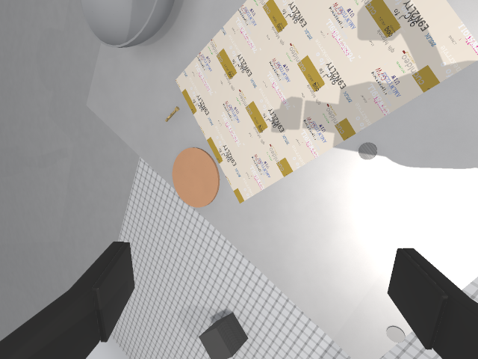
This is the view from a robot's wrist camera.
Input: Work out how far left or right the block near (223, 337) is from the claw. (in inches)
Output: left: 1.3
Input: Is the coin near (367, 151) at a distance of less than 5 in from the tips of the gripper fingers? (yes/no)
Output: no
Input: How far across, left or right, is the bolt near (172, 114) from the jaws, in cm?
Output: left: 11.4
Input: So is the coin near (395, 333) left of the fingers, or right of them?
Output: right
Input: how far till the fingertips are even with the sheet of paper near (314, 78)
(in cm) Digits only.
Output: 24.8
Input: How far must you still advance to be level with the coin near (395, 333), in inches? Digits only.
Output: 5.8
